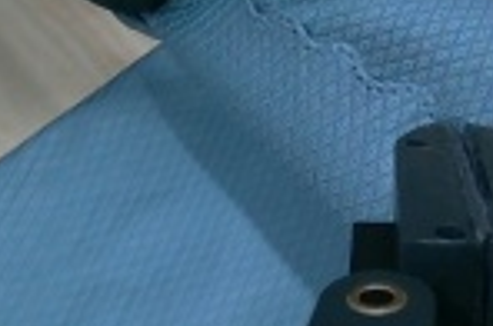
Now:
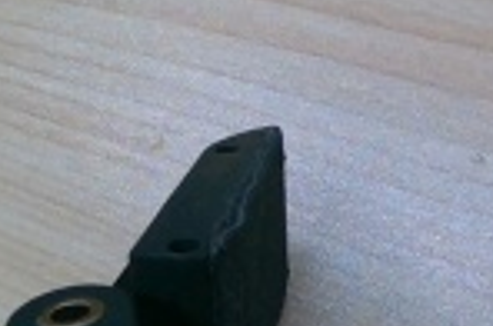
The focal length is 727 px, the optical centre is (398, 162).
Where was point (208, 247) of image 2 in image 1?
on the gripper
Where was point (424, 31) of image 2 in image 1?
out of view
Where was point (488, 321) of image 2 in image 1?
out of view
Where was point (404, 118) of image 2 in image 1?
out of view
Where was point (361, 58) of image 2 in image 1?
out of view
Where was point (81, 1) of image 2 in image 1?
out of view
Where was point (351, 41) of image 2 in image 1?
out of view
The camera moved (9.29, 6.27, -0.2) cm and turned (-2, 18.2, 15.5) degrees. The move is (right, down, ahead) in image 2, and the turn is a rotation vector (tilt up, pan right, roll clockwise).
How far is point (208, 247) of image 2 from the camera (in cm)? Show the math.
Match in image 1: it moves with the camera, so can't triangulate
Estimated depth ≈ 6.8 cm
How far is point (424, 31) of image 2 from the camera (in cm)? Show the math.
Match in image 1: out of view, so can't triangulate
Estimated depth ≈ 13.0 cm
